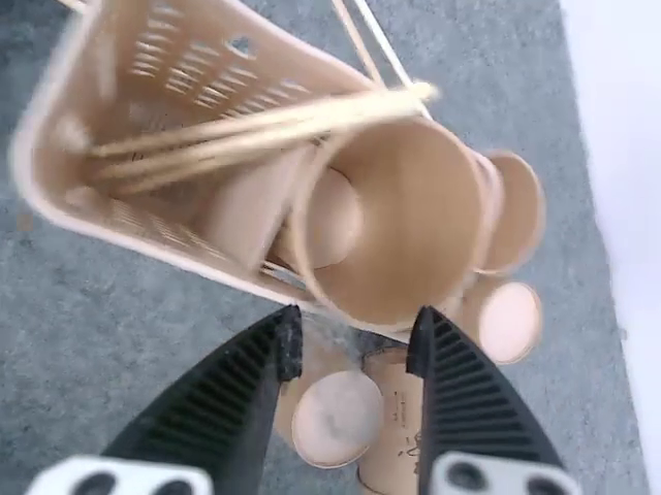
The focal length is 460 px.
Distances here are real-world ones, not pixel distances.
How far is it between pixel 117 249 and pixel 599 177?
0.404 m

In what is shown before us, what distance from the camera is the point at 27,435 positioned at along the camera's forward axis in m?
0.260

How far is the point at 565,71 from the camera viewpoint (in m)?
0.404

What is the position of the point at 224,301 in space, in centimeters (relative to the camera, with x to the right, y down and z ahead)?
(-7.3, 3.4, 29.6)

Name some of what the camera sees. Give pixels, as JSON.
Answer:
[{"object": "paper cup", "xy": [398, 221]}]

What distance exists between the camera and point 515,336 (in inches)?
12.05

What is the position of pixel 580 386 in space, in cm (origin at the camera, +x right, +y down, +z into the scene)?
(22.9, 13.2, 44.5)

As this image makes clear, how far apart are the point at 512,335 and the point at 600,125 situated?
0.228 metres

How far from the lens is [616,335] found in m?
0.460

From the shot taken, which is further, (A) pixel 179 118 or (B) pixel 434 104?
(B) pixel 434 104

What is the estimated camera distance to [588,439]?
1.499 feet

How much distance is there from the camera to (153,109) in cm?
26.5

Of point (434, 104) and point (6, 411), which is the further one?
point (434, 104)

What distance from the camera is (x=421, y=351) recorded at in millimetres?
120

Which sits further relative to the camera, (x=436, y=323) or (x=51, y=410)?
(x=51, y=410)

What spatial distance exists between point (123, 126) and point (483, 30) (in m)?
0.275

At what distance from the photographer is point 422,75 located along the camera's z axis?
345mm

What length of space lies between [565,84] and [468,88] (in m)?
0.106
